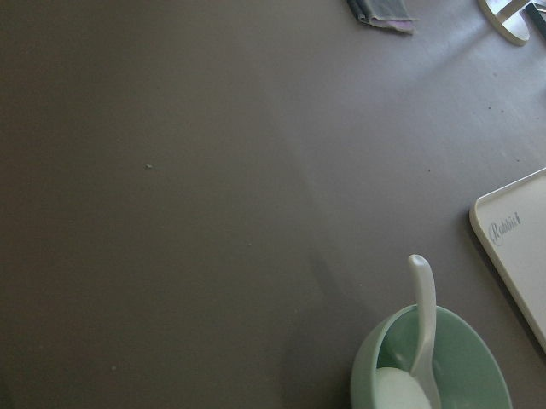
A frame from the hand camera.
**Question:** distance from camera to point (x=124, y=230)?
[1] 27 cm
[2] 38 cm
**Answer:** 1

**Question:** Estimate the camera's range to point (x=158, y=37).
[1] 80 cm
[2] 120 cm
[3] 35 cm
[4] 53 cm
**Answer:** 3

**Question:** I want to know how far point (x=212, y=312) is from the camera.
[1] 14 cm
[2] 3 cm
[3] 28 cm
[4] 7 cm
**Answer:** 3

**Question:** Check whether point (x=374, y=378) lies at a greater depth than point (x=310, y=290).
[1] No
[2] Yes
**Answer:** 1

